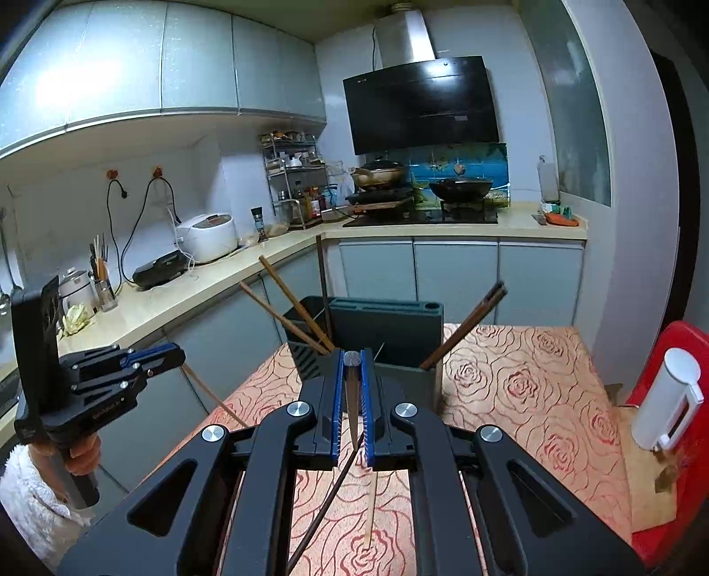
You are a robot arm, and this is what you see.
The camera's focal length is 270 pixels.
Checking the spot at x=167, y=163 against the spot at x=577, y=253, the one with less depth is the spot at x=577, y=253.
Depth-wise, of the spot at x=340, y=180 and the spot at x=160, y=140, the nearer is the spot at x=160, y=140.
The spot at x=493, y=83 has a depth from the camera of 1.039 meters.
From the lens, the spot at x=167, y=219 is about 1.162 meters away.
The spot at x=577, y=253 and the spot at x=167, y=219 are 1.909 meters apart.
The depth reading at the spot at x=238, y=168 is 1.254 meters.
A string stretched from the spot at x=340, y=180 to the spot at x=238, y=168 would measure 0.714 meters.
